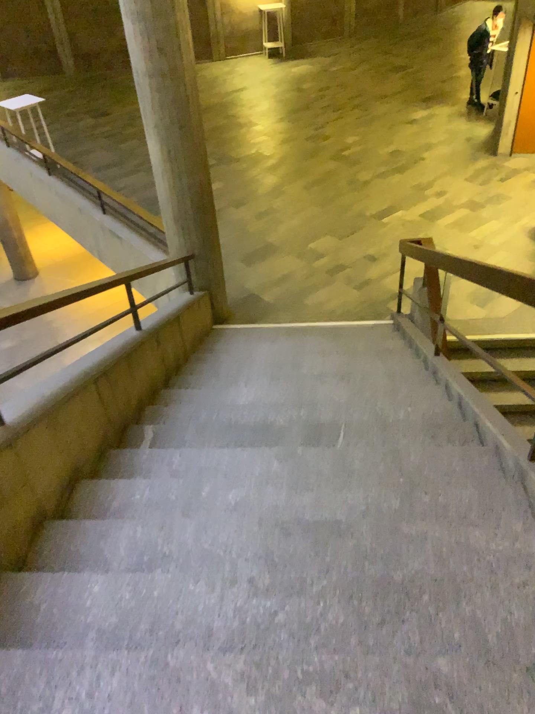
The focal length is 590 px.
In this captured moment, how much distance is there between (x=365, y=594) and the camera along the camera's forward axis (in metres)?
1.88

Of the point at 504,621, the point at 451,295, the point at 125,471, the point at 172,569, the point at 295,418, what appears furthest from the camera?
the point at 451,295

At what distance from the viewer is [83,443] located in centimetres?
279

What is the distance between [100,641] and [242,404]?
2.19m

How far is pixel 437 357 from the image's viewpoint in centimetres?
430

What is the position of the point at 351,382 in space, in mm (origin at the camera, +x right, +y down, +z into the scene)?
(596, 230, 4164)

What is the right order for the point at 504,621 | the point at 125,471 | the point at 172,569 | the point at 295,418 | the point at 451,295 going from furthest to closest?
the point at 451,295 > the point at 295,418 > the point at 125,471 > the point at 172,569 > the point at 504,621

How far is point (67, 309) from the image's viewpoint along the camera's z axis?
117 inches

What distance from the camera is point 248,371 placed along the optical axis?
4.54m

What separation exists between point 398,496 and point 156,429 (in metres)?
1.53

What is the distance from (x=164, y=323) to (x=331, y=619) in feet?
9.86

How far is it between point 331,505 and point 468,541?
21.4 inches

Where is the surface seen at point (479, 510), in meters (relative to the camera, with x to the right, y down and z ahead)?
(0.85, 0.64, 2.37)

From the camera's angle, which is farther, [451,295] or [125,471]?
[451,295]

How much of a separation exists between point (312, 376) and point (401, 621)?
2.66 m

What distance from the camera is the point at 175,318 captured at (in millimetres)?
4707

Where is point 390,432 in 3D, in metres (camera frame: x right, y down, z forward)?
(0.67, 0.45, 3.19)

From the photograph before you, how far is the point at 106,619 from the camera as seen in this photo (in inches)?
70.7

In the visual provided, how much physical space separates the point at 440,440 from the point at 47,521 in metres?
1.90

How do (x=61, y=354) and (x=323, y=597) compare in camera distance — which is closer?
(x=323, y=597)

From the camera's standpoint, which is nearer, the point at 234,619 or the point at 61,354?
the point at 234,619

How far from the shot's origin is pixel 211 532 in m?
2.27

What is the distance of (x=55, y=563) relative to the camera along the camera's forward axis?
2.13 meters
